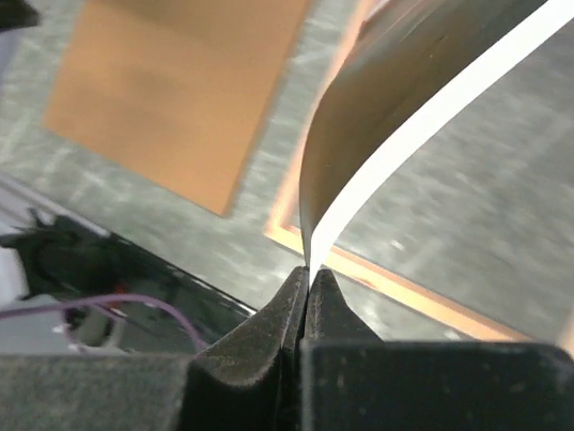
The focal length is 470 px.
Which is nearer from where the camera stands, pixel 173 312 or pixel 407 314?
pixel 407 314

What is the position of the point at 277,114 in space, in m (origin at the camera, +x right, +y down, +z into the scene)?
(-0.010, -0.113, 0.528)

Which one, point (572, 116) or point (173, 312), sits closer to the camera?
point (572, 116)

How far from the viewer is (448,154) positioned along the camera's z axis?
0.458 m

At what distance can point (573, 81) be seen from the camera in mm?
416

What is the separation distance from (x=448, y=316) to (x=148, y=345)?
362 millimetres

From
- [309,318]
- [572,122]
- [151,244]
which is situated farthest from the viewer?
[151,244]

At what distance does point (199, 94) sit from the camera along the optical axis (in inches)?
22.11

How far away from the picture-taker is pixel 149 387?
33 millimetres

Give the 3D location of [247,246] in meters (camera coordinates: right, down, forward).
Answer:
(-0.044, 0.036, 0.541)

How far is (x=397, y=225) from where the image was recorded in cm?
47.7

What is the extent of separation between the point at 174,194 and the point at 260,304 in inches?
6.70

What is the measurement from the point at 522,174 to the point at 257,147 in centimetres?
28.5

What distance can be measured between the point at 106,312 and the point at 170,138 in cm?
23.1

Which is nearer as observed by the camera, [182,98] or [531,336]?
[531,336]

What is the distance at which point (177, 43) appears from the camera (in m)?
0.573

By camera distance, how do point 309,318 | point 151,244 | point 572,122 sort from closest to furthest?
point 309,318 < point 572,122 < point 151,244

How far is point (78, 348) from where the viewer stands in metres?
0.621

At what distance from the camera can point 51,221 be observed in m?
0.647

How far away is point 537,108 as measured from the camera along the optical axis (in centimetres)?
42.7

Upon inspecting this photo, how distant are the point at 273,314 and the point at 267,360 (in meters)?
0.027

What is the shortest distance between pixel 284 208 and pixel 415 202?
143 mm

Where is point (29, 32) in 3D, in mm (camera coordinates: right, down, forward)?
(-349, -249, 664)
